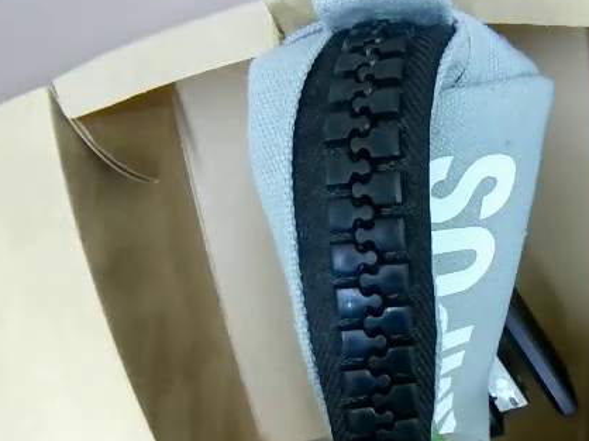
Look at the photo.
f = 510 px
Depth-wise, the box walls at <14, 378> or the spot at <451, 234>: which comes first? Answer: spot at <451, 234>
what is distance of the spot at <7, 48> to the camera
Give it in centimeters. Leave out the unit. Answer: 23.5
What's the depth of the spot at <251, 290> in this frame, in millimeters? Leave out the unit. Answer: 243
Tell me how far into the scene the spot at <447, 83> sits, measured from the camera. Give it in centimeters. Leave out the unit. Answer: 9.5
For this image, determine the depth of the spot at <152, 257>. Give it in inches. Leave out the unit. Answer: 7.6
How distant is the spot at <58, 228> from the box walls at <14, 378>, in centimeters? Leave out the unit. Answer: 8.6
